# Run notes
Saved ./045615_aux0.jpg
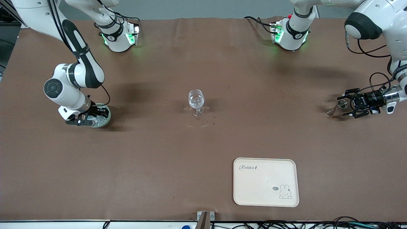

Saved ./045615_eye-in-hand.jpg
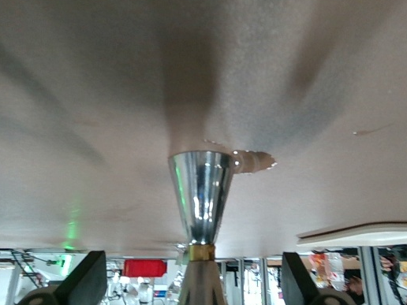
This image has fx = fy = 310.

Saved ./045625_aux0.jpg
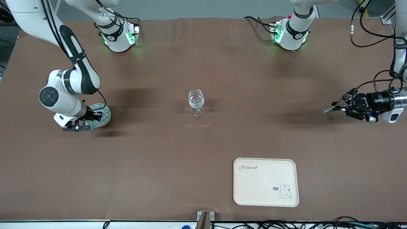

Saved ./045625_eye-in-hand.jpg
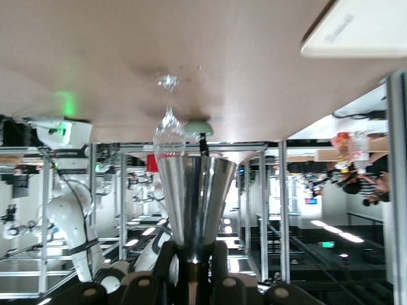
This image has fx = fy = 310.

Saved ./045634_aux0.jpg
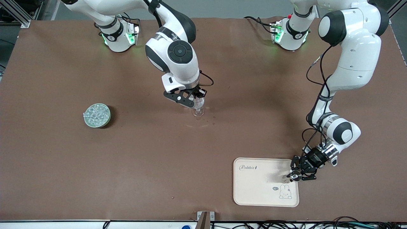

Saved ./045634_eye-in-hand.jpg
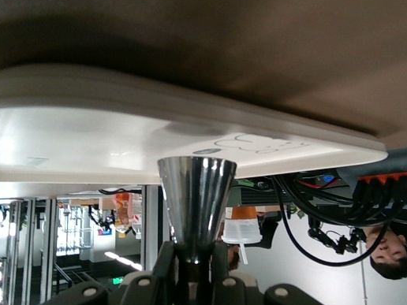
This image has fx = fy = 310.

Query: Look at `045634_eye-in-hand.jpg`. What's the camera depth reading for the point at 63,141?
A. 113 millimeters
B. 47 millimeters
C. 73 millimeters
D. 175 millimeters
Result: D. 175 millimeters
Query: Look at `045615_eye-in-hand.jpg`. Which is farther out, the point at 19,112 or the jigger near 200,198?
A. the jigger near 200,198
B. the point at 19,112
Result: A. the jigger near 200,198
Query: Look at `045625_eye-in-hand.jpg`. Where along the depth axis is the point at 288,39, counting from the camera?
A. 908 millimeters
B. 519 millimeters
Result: B. 519 millimeters
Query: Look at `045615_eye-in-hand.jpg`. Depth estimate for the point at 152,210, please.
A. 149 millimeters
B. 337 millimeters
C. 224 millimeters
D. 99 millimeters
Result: B. 337 millimeters
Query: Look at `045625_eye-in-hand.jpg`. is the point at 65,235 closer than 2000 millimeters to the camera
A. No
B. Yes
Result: B. Yes
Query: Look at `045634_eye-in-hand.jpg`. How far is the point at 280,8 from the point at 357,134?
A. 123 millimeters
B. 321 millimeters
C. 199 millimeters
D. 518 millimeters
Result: A. 123 millimeters
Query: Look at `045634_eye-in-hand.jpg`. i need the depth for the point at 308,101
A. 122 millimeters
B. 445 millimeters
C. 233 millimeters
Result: A. 122 millimeters
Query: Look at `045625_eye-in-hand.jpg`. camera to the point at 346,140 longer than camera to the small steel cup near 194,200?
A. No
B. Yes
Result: B. Yes
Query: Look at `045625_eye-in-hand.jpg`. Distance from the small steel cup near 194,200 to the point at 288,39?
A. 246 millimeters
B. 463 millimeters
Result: B. 463 millimeters
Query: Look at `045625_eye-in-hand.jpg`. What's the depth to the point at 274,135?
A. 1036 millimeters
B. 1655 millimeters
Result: B. 1655 millimeters
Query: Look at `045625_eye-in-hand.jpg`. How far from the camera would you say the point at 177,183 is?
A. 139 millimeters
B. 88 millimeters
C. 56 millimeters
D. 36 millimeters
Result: A. 139 millimeters
